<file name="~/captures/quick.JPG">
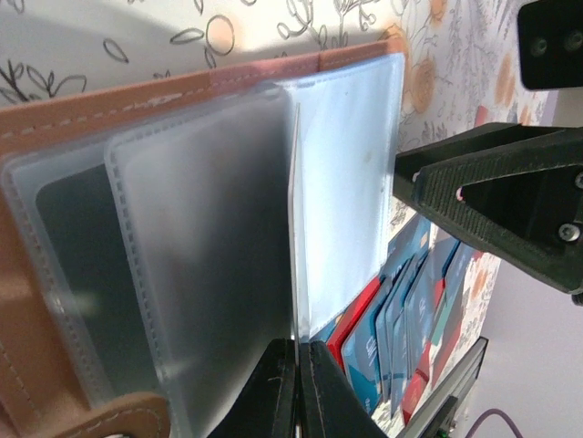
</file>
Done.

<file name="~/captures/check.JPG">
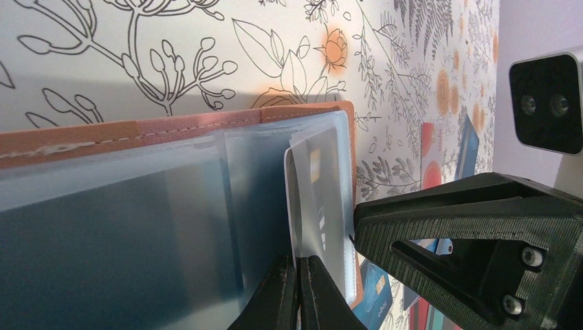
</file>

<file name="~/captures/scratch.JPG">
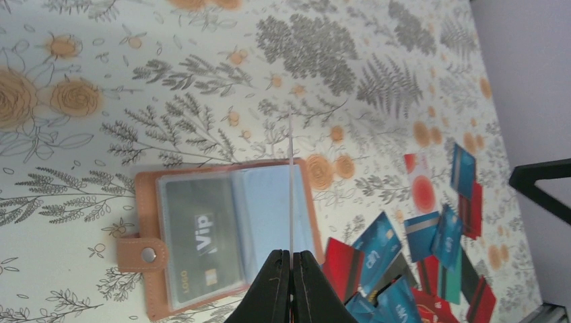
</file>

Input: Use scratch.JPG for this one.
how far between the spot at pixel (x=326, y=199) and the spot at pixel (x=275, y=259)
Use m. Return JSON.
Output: {"estimate_m": 0.232}
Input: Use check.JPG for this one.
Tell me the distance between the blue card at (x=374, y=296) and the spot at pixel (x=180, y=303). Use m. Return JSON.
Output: {"estimate_m": 0.134}
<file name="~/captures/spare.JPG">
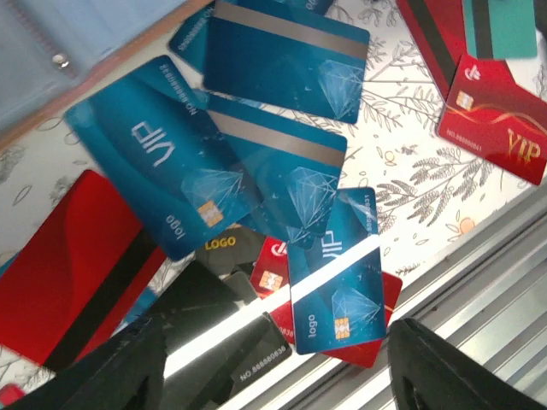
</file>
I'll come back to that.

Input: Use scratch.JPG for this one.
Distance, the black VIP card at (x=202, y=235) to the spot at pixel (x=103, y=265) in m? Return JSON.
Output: {"estimate_m": 0.067}
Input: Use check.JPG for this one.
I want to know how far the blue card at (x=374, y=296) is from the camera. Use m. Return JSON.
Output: {"estimate_m": 0.179}
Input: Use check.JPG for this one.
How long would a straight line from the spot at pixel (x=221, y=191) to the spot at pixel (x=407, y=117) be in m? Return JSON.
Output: {"estimate_m": 0.160}
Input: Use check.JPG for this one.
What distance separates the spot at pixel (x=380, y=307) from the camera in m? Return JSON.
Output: {"estimate_m": 0.186}
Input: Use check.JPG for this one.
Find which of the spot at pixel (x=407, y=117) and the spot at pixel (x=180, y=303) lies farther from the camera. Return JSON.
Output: {"estimate": "spot at pixel (x=407, y=117)"}
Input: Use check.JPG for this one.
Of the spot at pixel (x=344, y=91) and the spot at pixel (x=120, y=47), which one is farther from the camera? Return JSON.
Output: {"estimate": "spot at pixel (x=344, y=91)"}
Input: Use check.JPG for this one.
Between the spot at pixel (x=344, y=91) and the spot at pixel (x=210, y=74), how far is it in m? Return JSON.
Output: {"estimate_m": 0.076}
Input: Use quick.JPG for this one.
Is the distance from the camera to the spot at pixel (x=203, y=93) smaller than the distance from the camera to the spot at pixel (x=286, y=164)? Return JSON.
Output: {"estimate": true}
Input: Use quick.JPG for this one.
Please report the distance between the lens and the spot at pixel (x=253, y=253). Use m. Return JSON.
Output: {"estimate_m": 0.115}
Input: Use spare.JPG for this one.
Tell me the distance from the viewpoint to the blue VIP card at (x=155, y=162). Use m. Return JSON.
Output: {"estimate_m": 0.175}
